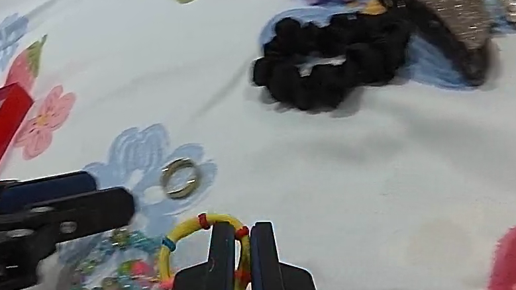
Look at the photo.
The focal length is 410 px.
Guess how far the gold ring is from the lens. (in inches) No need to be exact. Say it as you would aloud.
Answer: Nine inches
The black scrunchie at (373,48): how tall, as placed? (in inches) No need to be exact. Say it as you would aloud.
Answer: One inch
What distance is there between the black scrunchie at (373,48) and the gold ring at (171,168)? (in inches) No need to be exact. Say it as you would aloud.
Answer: Five inches
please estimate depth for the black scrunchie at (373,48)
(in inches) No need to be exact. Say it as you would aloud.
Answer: Eight inches
